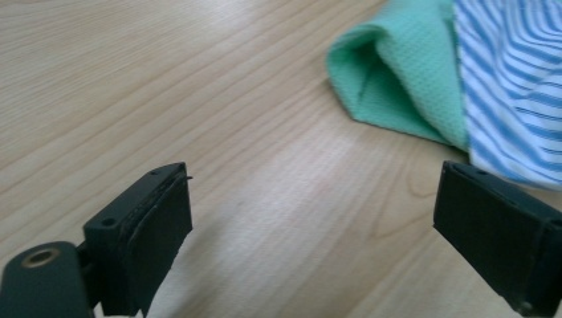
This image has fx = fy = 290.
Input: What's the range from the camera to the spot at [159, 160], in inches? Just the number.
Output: 5.1
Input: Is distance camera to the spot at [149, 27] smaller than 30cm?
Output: Yes
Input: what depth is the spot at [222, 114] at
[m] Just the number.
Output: 0.143
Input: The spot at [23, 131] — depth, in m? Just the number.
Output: 0.132
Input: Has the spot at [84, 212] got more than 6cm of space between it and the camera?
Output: Yes
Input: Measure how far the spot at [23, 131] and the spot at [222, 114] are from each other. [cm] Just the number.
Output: 9.1
